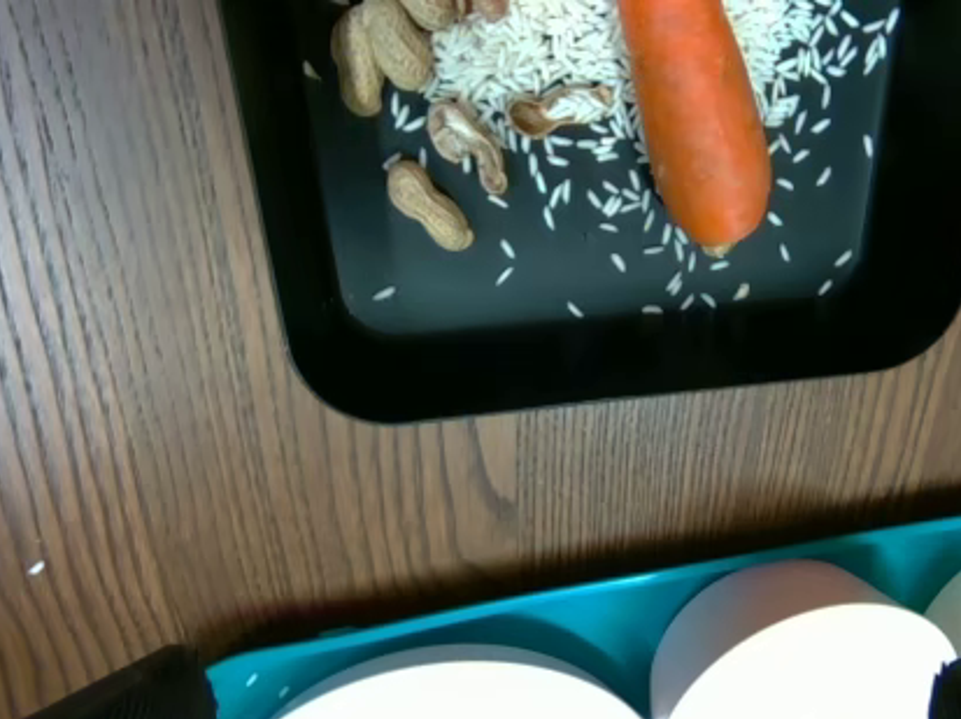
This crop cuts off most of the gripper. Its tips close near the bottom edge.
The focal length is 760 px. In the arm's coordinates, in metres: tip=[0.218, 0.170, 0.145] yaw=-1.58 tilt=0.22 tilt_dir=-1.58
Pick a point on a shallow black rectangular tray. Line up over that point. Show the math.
Shallow black rectangular tray: at (480, 347)
Spot straight below the gripper: (463, 316)
Offset right in the image ≈ 0.004 m
Offset up in the image ≈ -0.009 m
Image right, in the arm's axes = (cos(yaw), sin(yaw)) = (cos(-1.58), sin(-1.58)) = (-0.009, -1.000)
Image up, in the arm's axes = (-sin(yaw), cos(yaw)) = (1.000, -0.009)
Move = offset right × image right + offset up × image up = 0.004 × (-0.009, -1.000) + (-0.009) × (1.000, -0.009) = (-0.009, -0.004) m
Target = tip + move = (0.218, 0.170) + (-0.009, -0.004) = (0.209, 0.166) m
Distance to move = √((-0.009)² + (-0.004)²) = 0.010 m
Lined up already (within 0.02 m)? 0.010 < 0.02, so yes
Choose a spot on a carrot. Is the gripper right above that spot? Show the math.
Carrot: at (696, 101)
Spot straight below the gripper: (463, 316)
Offset right in the image ≈ 0.058 m
Offset up in the image ≈ 0.062 m
Image right, in the arm's axes = (cos(yaw), sin(yaw)) = (cos(-1.58), sin(-1.58)) = (-0.009, -1.000)
Image up, in the arm's axes = (-sin(yaw), cos(yaw)) = (1.000, -0.009)
Move = offset right × image right + offset up × image up = 0.058 × (-0.009, -1.000) + 0.062 × (1.000, -0.009) = (0.061, -0.059) m
Target = tip + move = (0.218, 0.170) + (0.061, -0.059) = (0.279, 0.111) m
Distance to move = √(0.061² + (-0.059)²) = 0.085 m
Lined up (within 0.02 m)? 0.085 ≥ 0.02, so no
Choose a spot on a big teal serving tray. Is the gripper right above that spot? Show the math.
Big teal serving tray: at (594, 624)
Spot straight below the gripper: (463, 316)
Offset right in the image ≈ 0.043 m
Offset up in the image ≈ -0.127 m
Image right, in the arm's axes = (cos(yaw), sin(yaw)) = (cos(-1.58), sin(-1.58)) = (-0.009, -1.000)
Image up, in the arm's axes = (-sin(yaw), cos(yaw)) = (1.000, -0.009)
Move = offset right × image right + offset up × image up = 0.043 × (-0.009, -1.000) + (-0.127) × (1.000, -0.009) = (-0.127, -0.042) m
Target = tip + move = (0.218, 0.170) + (-0.127, -0.042) = (0.091, 0.128) m
Distance to move = √((-0.127)² + (-0.042)²) = 0.134 m
Lined up (within 0.02 m)? 0.134 ≥ 0.02, so no
